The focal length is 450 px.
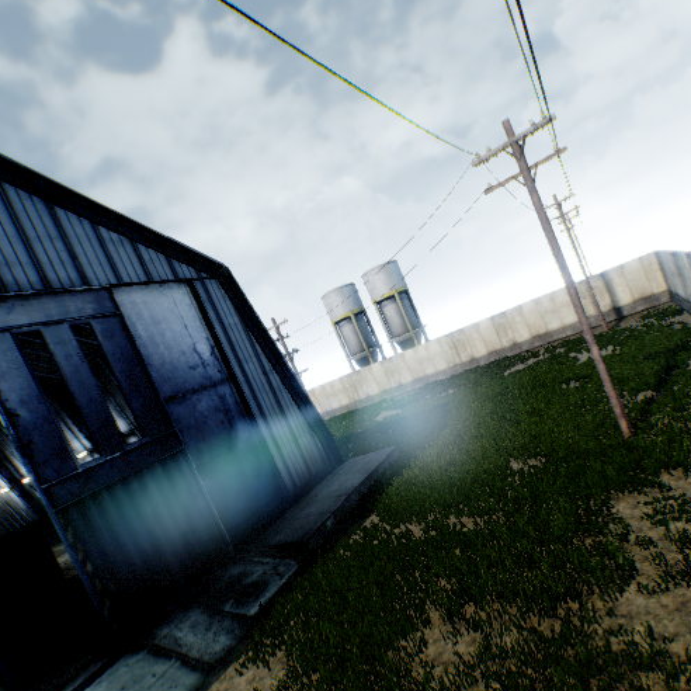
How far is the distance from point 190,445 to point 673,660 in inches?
580

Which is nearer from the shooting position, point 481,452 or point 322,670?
point 322,670

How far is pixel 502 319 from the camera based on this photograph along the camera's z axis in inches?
1452

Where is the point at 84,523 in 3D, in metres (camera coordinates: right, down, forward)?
(-7.35, 5.06, 12.49)

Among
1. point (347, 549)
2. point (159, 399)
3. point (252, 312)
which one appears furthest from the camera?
point (252, 312)

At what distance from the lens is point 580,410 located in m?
17.1

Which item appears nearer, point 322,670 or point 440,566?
point 322,670

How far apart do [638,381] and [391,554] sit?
11.8 metres

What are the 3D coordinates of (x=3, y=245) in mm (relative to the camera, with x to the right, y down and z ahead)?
(-10143, -2896, 13985)

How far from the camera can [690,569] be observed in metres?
6.88

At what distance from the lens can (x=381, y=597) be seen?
1028 centimetres

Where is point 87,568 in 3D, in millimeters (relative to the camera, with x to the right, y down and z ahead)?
(-7111, 6191, 12109)

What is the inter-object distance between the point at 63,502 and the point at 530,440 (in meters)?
14.9

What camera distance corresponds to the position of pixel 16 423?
12.2m

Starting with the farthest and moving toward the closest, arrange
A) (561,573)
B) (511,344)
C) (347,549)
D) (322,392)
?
(322,392), (511,344), (347,549), (561,573)

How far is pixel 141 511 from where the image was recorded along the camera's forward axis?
13.9 meters

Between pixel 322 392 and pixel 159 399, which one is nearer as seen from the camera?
pixel 159 399

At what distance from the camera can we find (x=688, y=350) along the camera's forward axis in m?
18.5

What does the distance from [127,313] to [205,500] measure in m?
7.23

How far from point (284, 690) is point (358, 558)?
13.6 feet

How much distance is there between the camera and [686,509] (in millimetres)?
8724

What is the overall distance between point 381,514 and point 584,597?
27.4 feet

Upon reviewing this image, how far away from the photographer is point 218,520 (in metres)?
15.8
